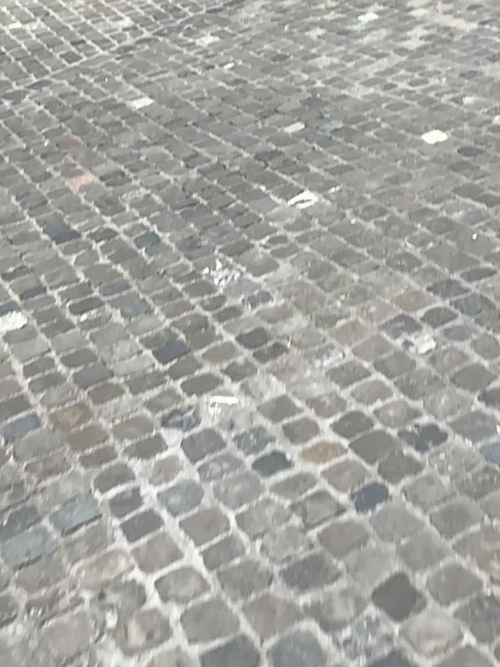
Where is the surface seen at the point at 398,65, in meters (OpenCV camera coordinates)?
(0.64, -1.15, 4.46)

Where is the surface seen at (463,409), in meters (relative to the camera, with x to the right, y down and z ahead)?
(0.47, 0.17, 2.33)

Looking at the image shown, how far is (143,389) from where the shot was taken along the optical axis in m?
2.65

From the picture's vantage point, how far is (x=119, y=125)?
438cm

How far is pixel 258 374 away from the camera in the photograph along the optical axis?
8.55 ft

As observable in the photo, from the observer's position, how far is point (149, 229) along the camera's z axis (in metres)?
3.46

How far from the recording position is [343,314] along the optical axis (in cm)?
277

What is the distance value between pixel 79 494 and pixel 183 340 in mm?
613

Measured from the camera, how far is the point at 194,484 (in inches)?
90.4

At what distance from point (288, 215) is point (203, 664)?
1.79 metres

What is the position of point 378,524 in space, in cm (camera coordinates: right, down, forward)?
(25, 37, 207)

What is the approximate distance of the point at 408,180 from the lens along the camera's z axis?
3444 millimetres

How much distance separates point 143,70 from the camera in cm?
497

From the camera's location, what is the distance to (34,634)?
2.00 m
